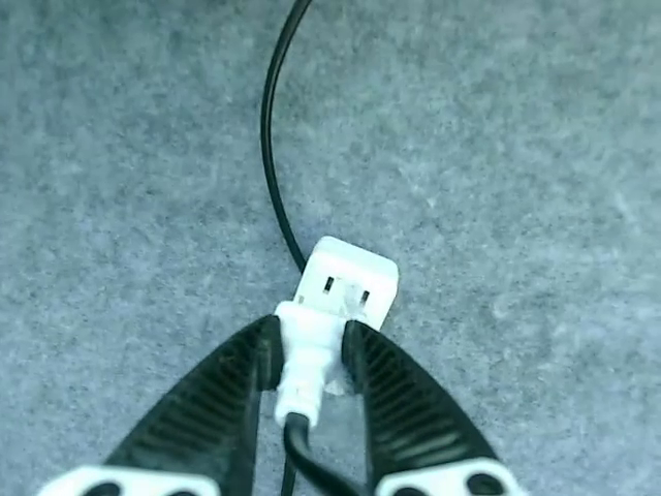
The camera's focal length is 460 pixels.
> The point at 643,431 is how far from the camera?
165mm
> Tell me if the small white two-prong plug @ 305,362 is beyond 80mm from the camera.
yes
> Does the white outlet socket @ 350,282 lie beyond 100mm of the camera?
yes
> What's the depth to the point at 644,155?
144mm
